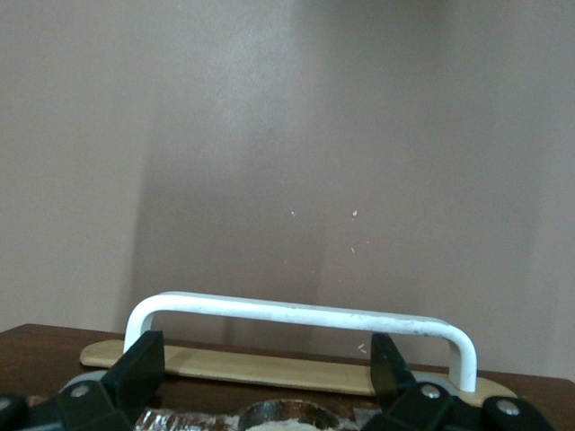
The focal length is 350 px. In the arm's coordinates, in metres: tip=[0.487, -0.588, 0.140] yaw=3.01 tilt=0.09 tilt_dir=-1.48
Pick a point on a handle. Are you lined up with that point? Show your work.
Handle: pixel (296, 312)
Where the gripper would land: (268, 350)
Gap right in the picture ≈ 0.014 m
Gap up in the picture ≈ 0.021 m
Picture right, in the arm's axes = (cos(yaw), sin(yaw)) = (cos(3.01), sin(3.01)) = (-0.991, 0.131)
Picture up, in the arm's axes = (-sin(yaw), cos(yaw)) = (-0.131, -0.991)
Move = gap right × picture right + gap up × picture up = 0.014 × (-0.991, 0.131) + 0.021 × (-0.131, -0.991) = (-0.017, -0.019) m
Goal = tip + move = (0.487, -0.588) + (-0.017, -0.019) = (0.470, -0.607) m
Length of the move = √((-0.017)² + (-0.019)²) = 0.025 m
Lined up (within 0.02 m)? 0.025 ≥ 0.02, so no
